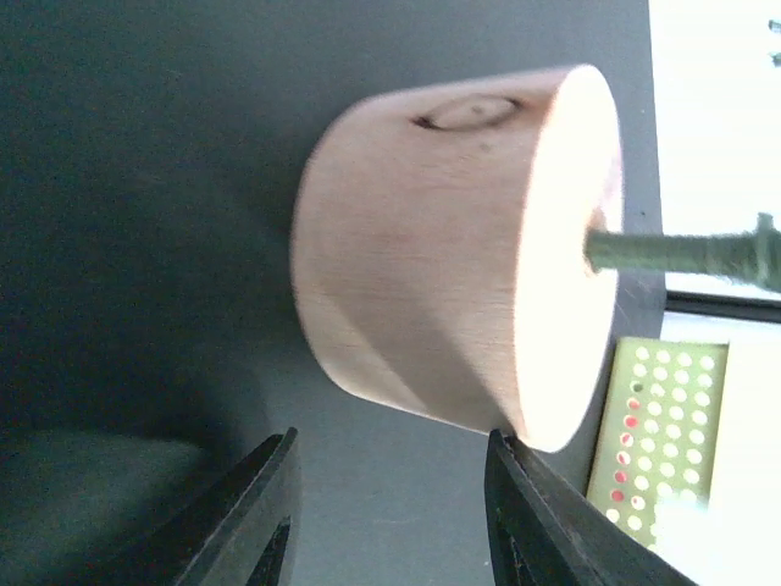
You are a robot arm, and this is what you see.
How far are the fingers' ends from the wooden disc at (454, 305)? ~0.04 m.
